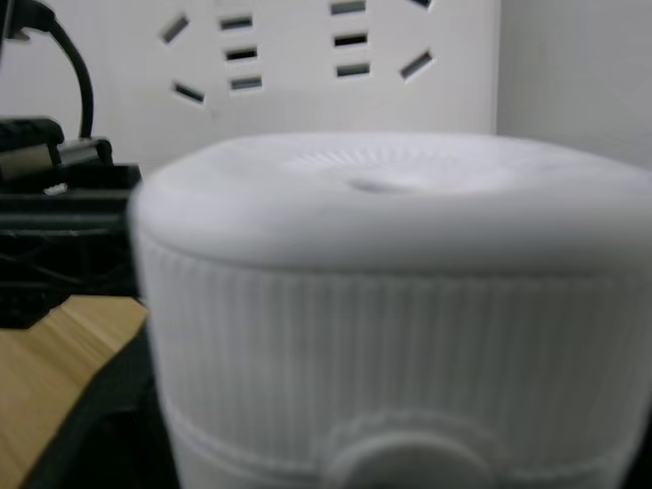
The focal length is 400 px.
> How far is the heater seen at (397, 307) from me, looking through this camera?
0.054 metres.
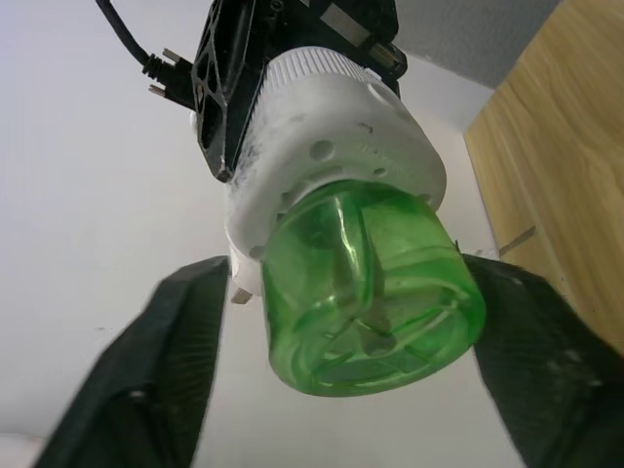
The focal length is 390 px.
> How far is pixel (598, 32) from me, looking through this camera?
0.352 metres.
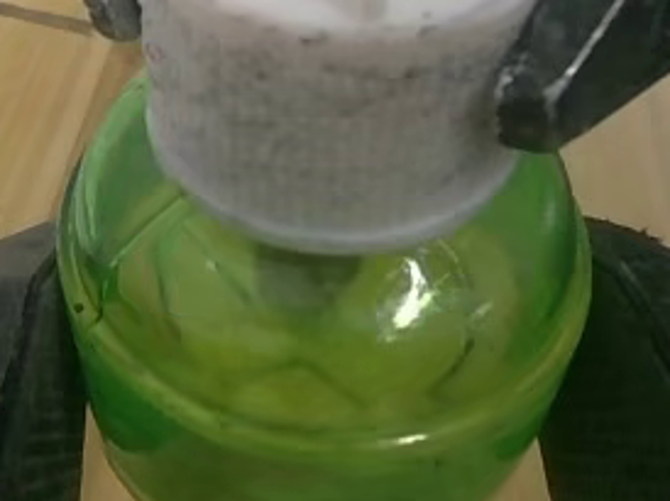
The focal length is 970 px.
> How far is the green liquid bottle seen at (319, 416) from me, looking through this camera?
0.067 metres.
